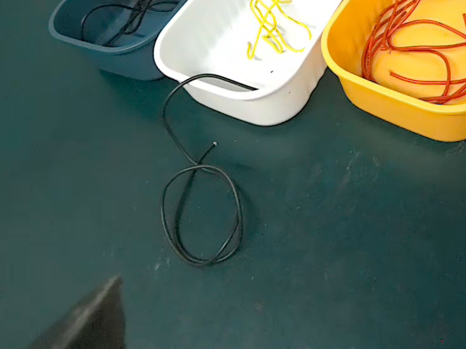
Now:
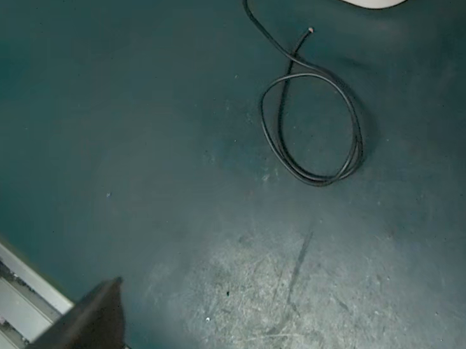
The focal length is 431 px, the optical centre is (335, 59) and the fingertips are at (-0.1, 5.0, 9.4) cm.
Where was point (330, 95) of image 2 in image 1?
[223, 191]
